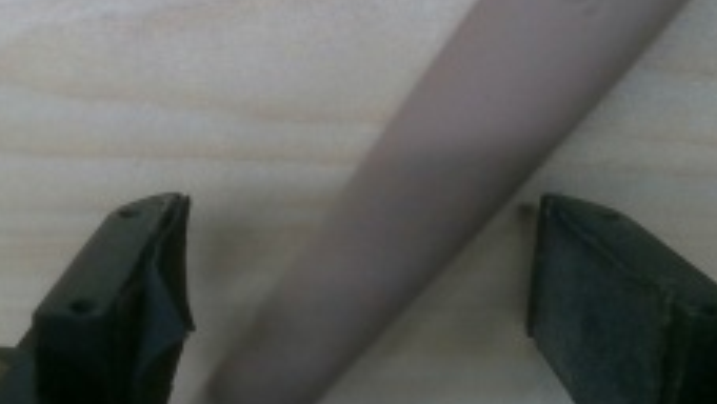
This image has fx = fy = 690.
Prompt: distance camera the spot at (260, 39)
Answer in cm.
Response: 11.6

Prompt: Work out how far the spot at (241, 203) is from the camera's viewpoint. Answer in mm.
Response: 120

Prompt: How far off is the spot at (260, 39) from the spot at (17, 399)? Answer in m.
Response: 0.076

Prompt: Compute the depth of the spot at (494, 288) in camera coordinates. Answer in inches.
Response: 4.7

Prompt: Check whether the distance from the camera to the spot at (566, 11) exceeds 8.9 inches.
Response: No.

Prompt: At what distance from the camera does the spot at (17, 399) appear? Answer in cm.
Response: 5.6

